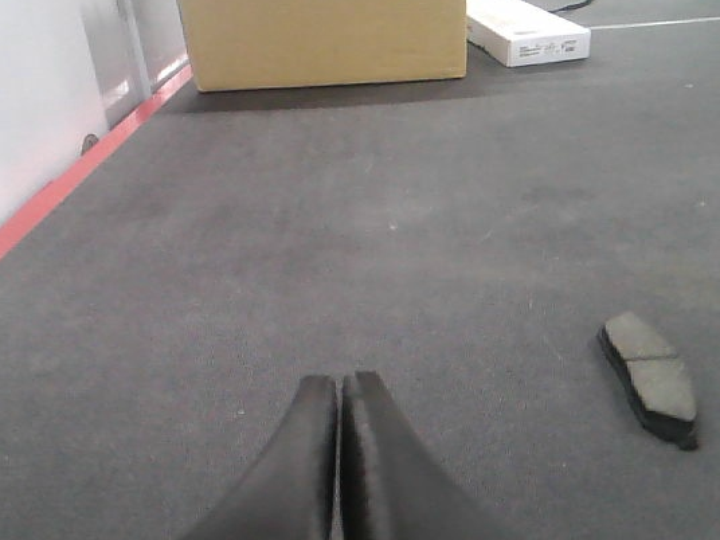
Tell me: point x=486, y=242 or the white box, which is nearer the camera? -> Point x=486, y=242 is closer to the camera.
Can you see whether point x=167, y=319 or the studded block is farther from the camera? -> I can't see the studded block here.
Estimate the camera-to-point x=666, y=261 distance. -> Somewhere near 53.0 cm.
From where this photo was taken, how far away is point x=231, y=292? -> That's 53.5 cm.
